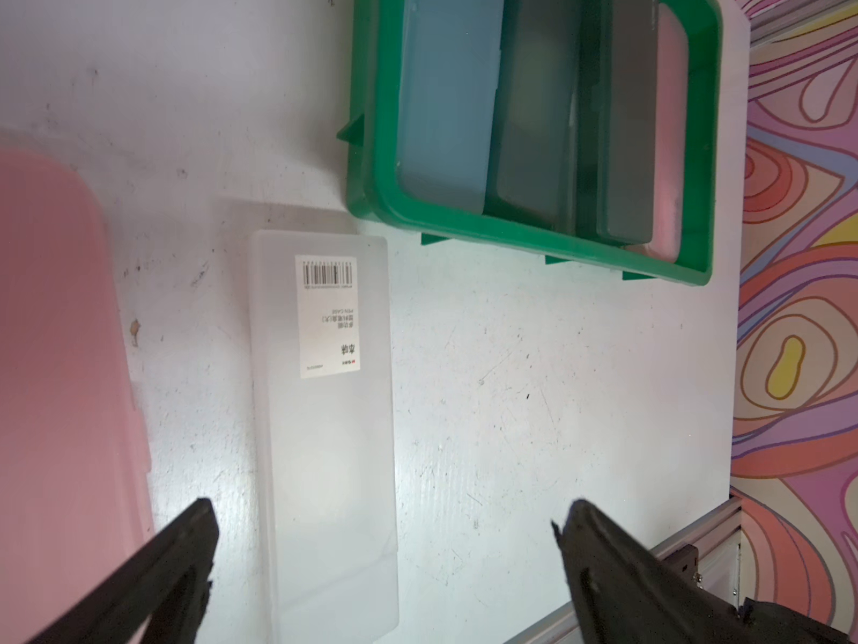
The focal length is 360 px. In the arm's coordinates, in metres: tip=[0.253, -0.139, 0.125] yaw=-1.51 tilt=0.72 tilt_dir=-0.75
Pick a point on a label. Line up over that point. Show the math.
Label: at (327, 276)
Where the gripper would land: (288, 432)
Offset right in the image ≈ 0.018 m
Offset up in the image ≈ 0.069 m
Image right, in the arm's axes = (cos(yaw), sin(yaw)) = (cos(-1.51), sin(-1.51)) = (0.061, -0.998)
Image up, in the arm's axes = (-sin(yaw), cos(yaw)) = (0.998, 0.061)
Move = offset right * image right + offset up * image up = 0.018 * (0.061, -0.998) + 0.069 * (0.998, 0.061) = (0.070, -0.014) m
Target = tip + move = (0.253, -0.139) + (0.070, -0.014) = (0.323, -0.153) m
Length of the move = sqrt(0.070^2 + (-0.014)^2) = 0.071 m
Lined up already (within 0.02 m)? 0.071 >= 0.02, so no
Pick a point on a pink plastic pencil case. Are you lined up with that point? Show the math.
Pink plastic pencil case: at (13, 459)
Where the gripper would land: (288, 432)
Offset right in the image ≈ -0.096 m
Offset up in the image ≈ 0.003 m
Image right, in the arm's axes = (cos(yaw), sin(yaw)) = (cos(-1.51), sin(-1.51)) = (0.061, -0.998)
Image up, in the arm's axes = (-sin(yaw), cos(yaw)) = (0.998, 0.061)
Move = offset right * image right + offset up * image up = -0.096 * (0.061, -0.998) + 0.003 * (0.998, 0.061) = (-0.003, 0.096) m
Target = tip + move = (0.253, -0.139) + (-0.003, 0.096) = (0.250, -0.043) m
Length of the move = sqrt((-0.003)^2 + 0.096^2) = 0.096 m
Lined up (within 0.02 m)? 0.096 >= 0.02, so no
